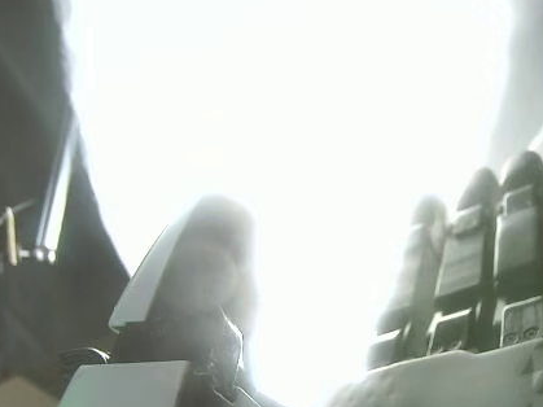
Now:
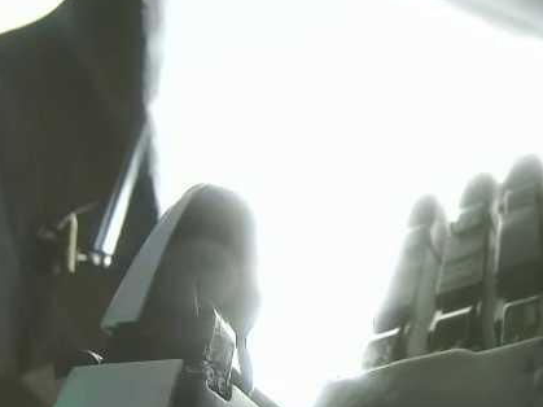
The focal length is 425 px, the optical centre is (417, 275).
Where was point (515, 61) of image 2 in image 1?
[412, 1]
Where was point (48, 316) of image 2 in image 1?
[2, 327]
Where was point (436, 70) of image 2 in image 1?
[342, 20]
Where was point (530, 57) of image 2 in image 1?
out of view
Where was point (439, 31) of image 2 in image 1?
out of view
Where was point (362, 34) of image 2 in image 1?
out of view
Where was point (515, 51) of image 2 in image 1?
out of view
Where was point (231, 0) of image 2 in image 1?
out of view
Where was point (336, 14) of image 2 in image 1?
out of view
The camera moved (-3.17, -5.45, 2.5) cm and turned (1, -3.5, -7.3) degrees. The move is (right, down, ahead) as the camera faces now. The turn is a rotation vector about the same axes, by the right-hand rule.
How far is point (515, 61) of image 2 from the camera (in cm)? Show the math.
Match in image 1: (412, 1)
Lens distortion: small
With the camera's turn undone = (412, 1) rotated by (-1, 3.5, 7.3) degrees = (472, 14)
Parallax in y = 14 - 61 = -47 px
Pixels from centre = 14 - 275 = -261 px
Depth = (focal length * move down - pixels from centre * move ahead) / parallax = (425 * (-5.45) - (-261) * 2.5) / (-47) = (-2316.25 - (-652.5)) / (-47) = -1663.75 / (-47) = 35.4 cm
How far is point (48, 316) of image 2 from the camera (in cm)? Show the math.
Match in image 1: (2, 327)
Lens distortion: too large to triangulate
Estimated depth: about 69.8 cm
